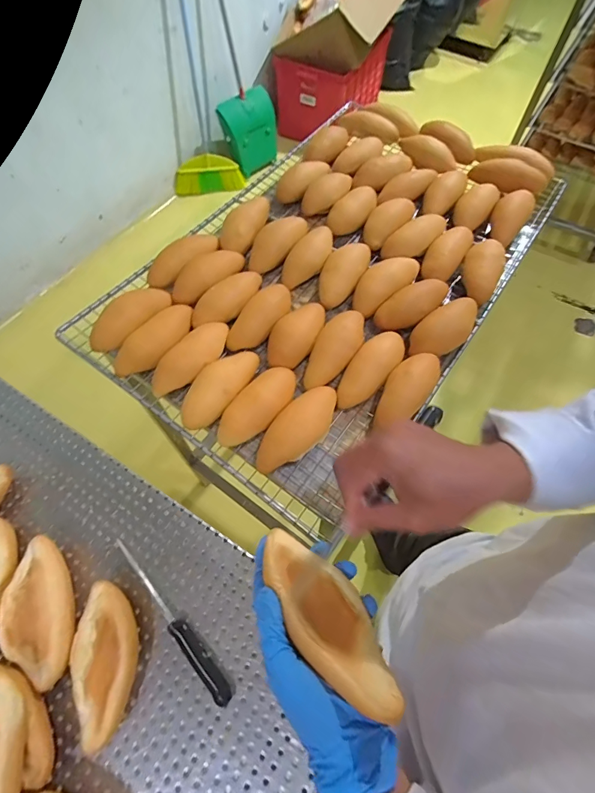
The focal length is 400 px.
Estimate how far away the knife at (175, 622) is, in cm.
45.0
